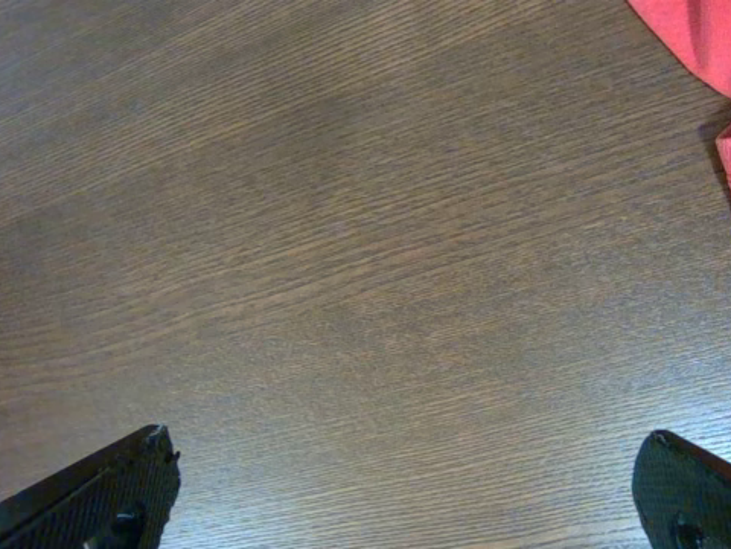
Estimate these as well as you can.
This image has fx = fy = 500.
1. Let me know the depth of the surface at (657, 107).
Around 22.0 centimeters.
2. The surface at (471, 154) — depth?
Around 24.4 centimeters.
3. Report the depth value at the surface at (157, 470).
Around 9.1 centimeters.
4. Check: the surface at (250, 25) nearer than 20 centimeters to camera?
No.
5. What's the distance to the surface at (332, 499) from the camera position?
Around 27.3 centimeters.
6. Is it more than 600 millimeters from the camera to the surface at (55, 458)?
No.
